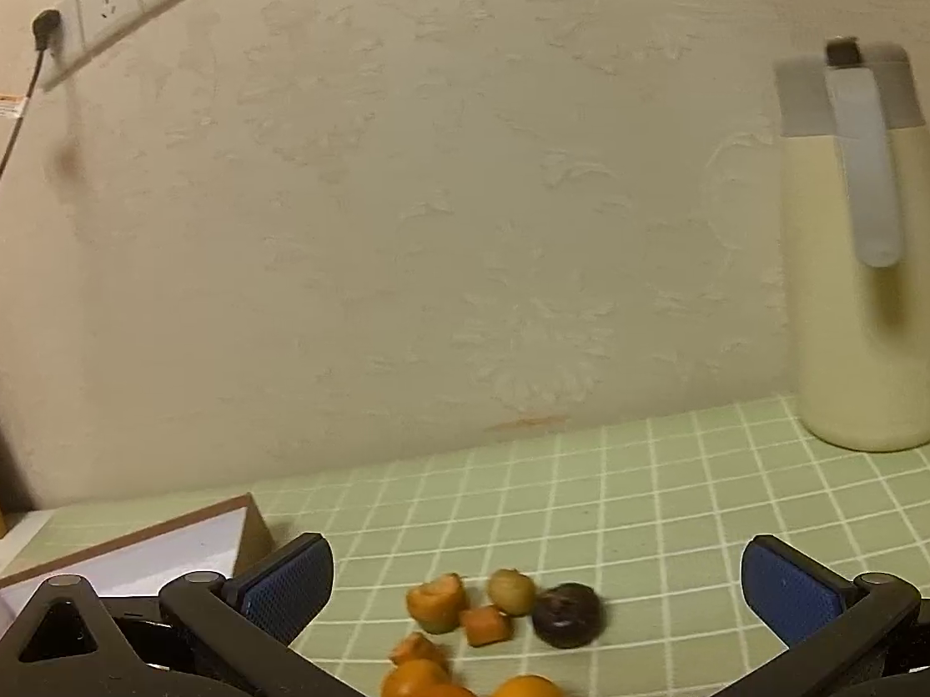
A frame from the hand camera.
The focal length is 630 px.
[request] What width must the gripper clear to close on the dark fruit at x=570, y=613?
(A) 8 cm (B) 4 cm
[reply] (B) 4 cm
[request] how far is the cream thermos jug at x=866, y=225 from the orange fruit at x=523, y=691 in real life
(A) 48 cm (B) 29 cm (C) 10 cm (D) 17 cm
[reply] (B) 29 cm
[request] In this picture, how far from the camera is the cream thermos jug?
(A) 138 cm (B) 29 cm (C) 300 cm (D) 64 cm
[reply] (B) 29 cm
